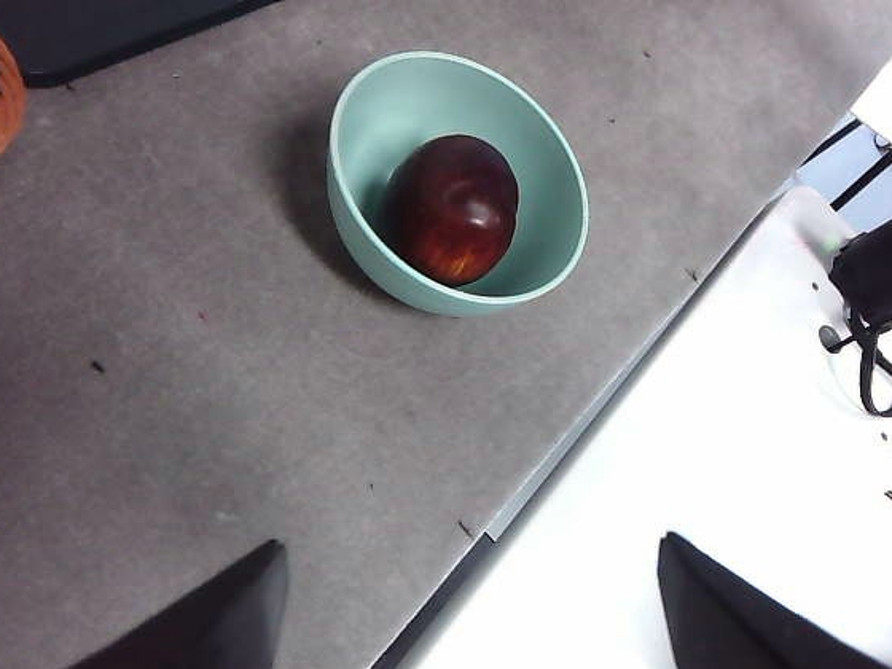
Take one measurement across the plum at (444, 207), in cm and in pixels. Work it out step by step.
Real size ≈ 5.4 cm
Opposite edges: (395, 194), (515, 226)
Size in pixels = √((515 - 395)² + (226 - 194)²) = 124 px
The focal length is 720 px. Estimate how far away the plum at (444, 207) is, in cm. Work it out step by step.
Distance from the camera = focal length · real size / size in pixels = 720 · 5.4 / 124 = 31.4 cm
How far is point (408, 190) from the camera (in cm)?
30.7
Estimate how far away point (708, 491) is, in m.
0.387
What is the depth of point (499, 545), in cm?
32.3
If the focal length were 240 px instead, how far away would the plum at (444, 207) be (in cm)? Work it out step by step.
Distance from the camera = focal length · real size / size in pixels = 240 · 5.4 / 124 = 10.5 cm
